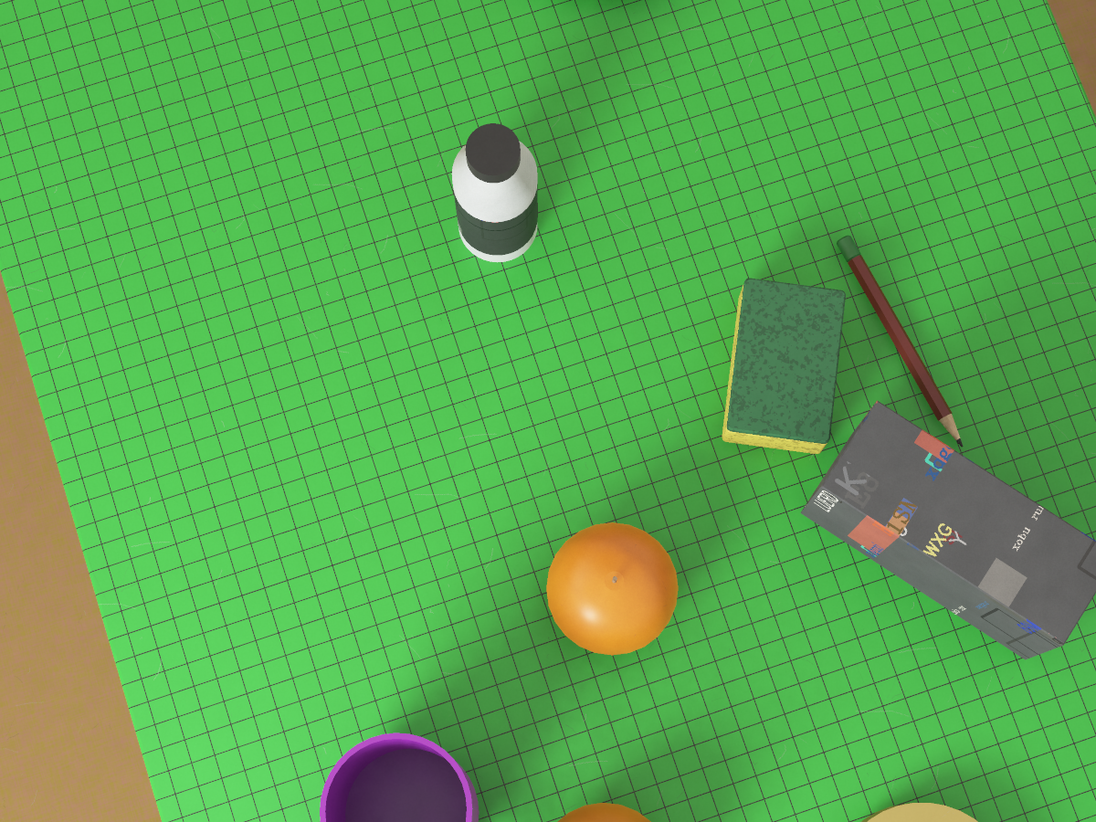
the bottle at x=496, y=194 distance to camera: 112.6 cm
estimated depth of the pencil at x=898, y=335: 121.4 cm
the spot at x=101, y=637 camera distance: 187.2 cm
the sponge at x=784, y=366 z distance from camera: 118.1 cm
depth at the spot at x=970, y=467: 111.5 cm
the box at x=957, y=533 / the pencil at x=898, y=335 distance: 15.6 cm
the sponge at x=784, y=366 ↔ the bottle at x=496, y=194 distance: 19.9 cm
